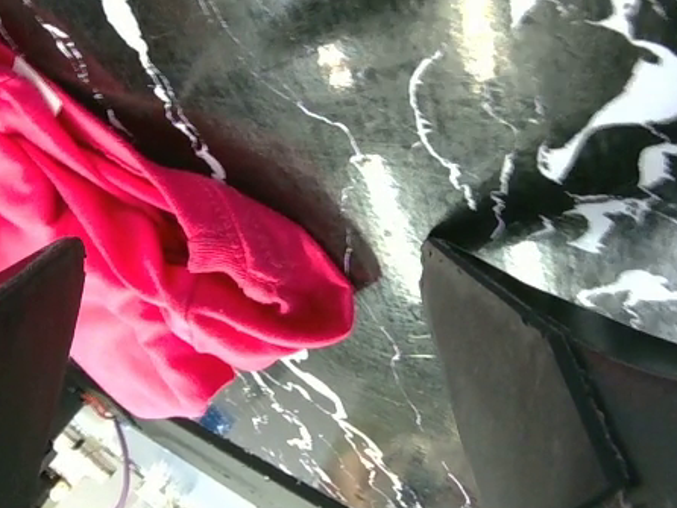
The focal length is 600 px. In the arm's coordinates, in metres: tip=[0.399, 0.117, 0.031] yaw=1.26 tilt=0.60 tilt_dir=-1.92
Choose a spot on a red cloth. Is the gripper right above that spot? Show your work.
Red cloth: at (208, 287)
Going straight down, the gripper lands at: (303, 185)
Gap right in the image: about -0.022 m
Gap up in the image: about -0.047 m
Image right, in the arm's axes = (cos(yaw), sin(yaw)) = (cos(1.26), sin(1.26)) = (0.306, 0.952)
Image up, in the arm's axes = (-sin(yaw), cos(yaw)) = (-0.952, 0.306)
Move = gap right * image right + gap up * image up = -0.022 * (0.306, 0.952) + (-0.047) * (-0.952, 0.306) = (0.038, -0.035) m
Goal = tip + move = (0.399, 0.117) + (0.038, -0.035) = (0.437, 0.082) m
Distance to move = sqrt(0.038^2 + (-0.035)^2) = 0.052 m
Lined up (within 0.02 m)? 0.052 >= 0.02, so no
